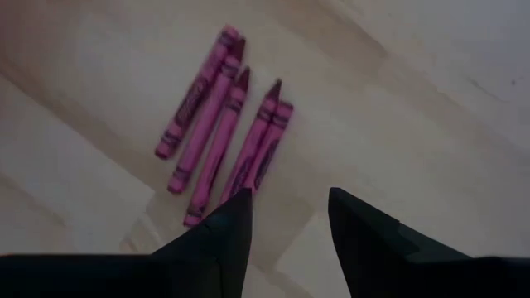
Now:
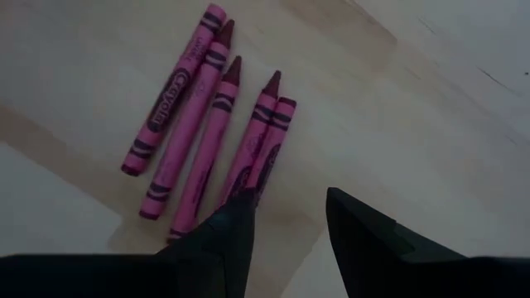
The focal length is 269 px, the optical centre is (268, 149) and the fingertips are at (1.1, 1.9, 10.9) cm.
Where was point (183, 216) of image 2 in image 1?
[199, 193]
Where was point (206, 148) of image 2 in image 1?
[219, 142]
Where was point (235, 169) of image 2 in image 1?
[241, 158]
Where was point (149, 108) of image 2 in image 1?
[176, 107]
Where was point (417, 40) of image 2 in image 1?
[407, 53]
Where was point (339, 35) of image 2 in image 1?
[335, 49]
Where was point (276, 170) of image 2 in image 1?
[275, 160]
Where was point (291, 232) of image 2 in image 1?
[288, 211]
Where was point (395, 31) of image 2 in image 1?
[387, 45]
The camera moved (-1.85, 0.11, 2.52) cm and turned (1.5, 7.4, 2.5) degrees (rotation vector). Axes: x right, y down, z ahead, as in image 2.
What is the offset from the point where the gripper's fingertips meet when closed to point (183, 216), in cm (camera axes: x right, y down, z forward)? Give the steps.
Match in image 1: (199, 193)
Lens distortion: small
Corrected for the turn = (199, 193) rotated by (-1.5, -7.4, -2.5) degrees = (162, 206)
Disparity in x = 162 − 183 = -21 px
Pixels from centre = 162 − 268 = -106 px
Depth = (focal length × move right − pixels from centre × move ahead) ÷ disparity = (269 × (-1.85) − (-106) × 2.52) ÷ (-21) = (-497.65 − (-267.12)) ÷ (-21) = -230.53 ÷ (-21) = 11.0 cm
Right of the camera = (x − centre x) × depth ÷ focal length = (183 − 268) × 11.0 ÷ 269 = -3.5 cm
Down from the camera = (y − centre y) × depth ÷ focal length = (216 − 149) × 11.0 ÷ 269 = 2.7 cm
From the fingertips = (right, down, depth) − fingertips = (-3.5, 2.7, 11.0) − (1.1, 1.9, 10.9) = (-4.6, 0.8, 0.1) cm
Between the fingers? maybe
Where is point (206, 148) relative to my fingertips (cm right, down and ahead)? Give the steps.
Match in image 1: (219, 142)
Lens distortion: small
Corrected for the turn = (219, 142) rotated by (-1.5, -7.4, -2.5) degrees = (182, 152)
Disparity in x = 182 − 206 = -24 px
Pixels from centre = 182 − 268 = -86 px
Depth = (focal length × move right − pixels from centre × move ahead) ÷ disparity = (269 × (-1.85) − (-86) × 2.52) ÷ (-24) = (-497.65 − (-216.72)) ÷ (-24) = -280.93 ÷ (-24) = 11.7 cm
Right of the camera = (x − centre x) × depth ÷ focal length = (206 − 268) × 11.7 ÷ 269 = -2.7 cm
Down from the camera = (y − centre y) × depth ÷ focal length = (148 − 149) × 11.7 ÷ 269 = 0.0 cm
From the fingertips = (right, down, depth) − fingertips = (-2.7, 0.0, 11.7) − (1.1, 1.9, 10.9) = (-3.8, -1.9, 0.8) cm
Between the fingers? maybe
